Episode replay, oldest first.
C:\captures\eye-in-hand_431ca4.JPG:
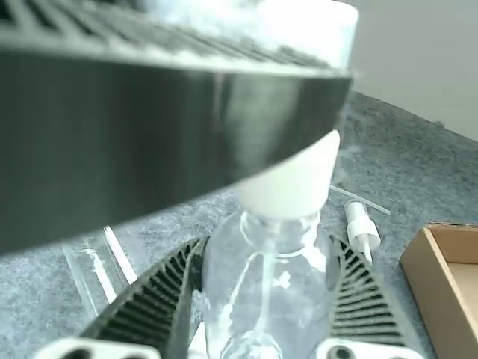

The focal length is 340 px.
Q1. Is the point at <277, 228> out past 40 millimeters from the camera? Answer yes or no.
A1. Yes

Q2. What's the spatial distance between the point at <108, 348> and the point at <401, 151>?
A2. 378 millimeters

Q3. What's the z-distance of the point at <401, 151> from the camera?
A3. 381 millimeters

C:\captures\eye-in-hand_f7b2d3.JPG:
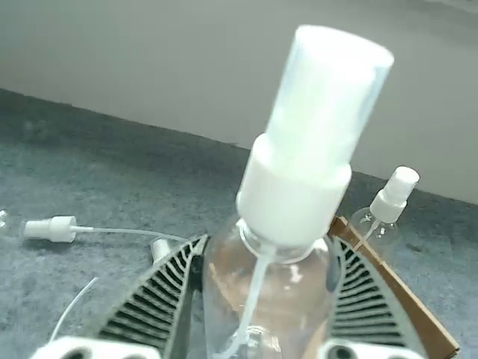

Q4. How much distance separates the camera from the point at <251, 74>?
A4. 446 millimeters

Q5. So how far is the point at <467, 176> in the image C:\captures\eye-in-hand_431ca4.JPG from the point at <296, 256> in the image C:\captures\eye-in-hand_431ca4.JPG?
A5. 351 millimeters

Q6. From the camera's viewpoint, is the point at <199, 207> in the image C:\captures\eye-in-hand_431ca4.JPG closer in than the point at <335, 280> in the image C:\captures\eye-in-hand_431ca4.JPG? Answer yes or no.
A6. No

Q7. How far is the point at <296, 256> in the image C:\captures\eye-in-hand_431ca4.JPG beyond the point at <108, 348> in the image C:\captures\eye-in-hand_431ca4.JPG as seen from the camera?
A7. 22 millimeters

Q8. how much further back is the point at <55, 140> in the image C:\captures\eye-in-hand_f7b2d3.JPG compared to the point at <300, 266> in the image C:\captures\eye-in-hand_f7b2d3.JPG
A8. 335 millimeters

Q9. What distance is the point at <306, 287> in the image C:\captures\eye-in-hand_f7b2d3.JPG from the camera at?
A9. 91 millimeters

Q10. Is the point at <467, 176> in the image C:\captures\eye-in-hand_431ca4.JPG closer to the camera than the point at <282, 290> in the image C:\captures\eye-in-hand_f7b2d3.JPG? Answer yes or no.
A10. No

